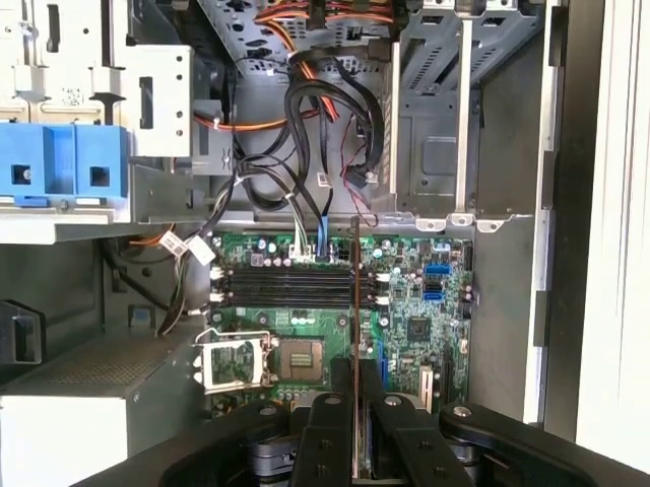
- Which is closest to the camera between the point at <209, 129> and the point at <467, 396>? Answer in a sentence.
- Weighing the point at <209, 129> against the point at <467, 396> for camera distance, the nearer is the point at <209, 129>.
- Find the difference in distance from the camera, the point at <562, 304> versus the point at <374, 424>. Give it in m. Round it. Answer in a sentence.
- With the point at <374, 424> set to zero depth, the point at <562, 304> sits at 0.11 m.
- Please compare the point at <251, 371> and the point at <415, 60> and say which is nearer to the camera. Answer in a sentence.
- Of the point at <251, 371> and the point at <415, 60>, the camera is closer to the point at <415, 60>.
